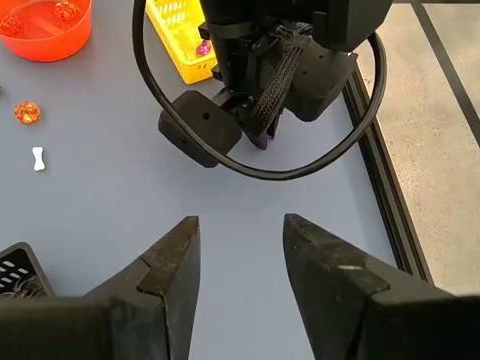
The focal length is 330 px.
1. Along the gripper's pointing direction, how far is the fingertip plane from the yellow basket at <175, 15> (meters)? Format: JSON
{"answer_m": 0.351}
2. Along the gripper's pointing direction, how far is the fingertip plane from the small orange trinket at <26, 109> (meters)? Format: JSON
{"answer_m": 0.243}
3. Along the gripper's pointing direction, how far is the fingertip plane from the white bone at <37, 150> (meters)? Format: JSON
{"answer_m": 0.221}
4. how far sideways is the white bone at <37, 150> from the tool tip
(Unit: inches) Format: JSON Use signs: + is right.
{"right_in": -7.2}
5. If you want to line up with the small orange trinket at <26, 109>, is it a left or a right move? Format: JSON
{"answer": "left"}
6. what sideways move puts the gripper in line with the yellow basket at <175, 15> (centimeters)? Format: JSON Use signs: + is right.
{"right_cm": -5.0}
